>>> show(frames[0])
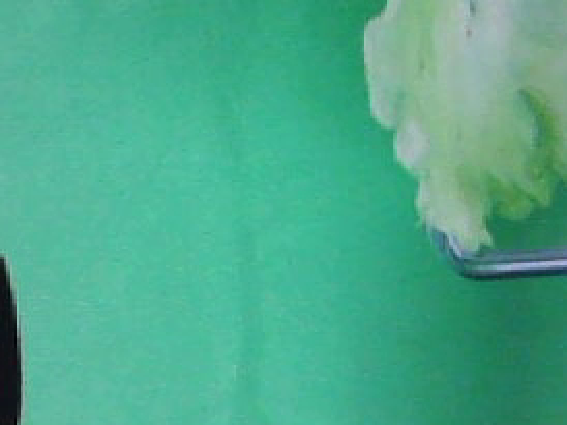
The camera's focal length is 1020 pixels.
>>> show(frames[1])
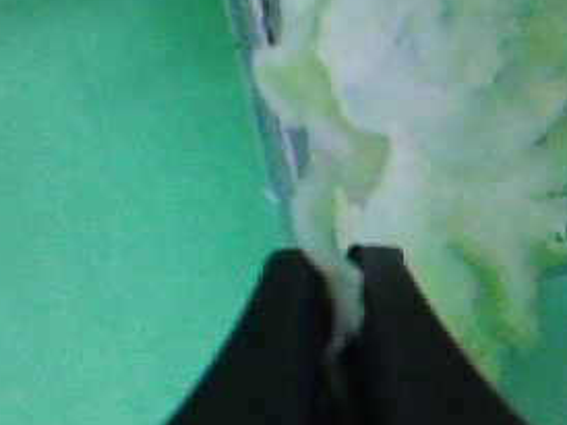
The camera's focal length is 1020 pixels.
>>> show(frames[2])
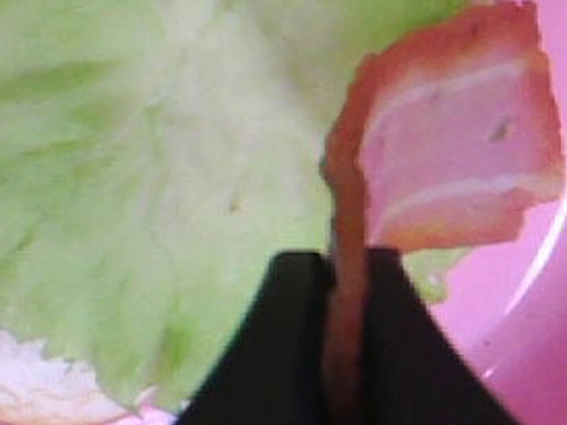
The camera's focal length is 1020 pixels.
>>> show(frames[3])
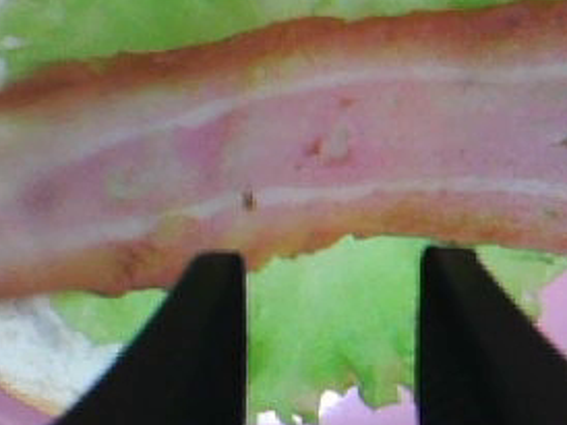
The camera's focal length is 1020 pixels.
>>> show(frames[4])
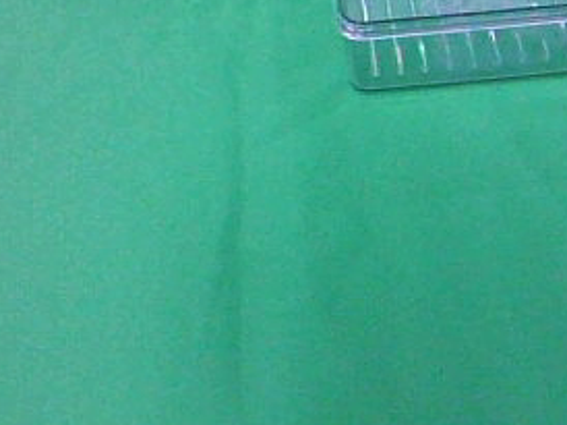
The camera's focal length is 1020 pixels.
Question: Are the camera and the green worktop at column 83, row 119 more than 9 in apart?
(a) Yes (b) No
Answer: a

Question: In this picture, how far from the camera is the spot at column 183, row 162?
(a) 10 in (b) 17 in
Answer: b

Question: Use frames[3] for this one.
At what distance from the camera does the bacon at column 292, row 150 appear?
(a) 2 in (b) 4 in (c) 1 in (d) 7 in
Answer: d

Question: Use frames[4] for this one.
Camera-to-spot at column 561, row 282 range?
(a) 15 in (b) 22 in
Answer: a

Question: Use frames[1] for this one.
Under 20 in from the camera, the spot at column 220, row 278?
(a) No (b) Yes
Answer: b

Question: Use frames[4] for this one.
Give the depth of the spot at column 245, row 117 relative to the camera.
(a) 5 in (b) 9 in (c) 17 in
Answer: c

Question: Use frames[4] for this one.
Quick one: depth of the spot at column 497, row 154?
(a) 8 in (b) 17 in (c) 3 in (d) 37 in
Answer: b

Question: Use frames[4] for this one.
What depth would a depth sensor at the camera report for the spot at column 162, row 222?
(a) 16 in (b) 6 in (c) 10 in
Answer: a

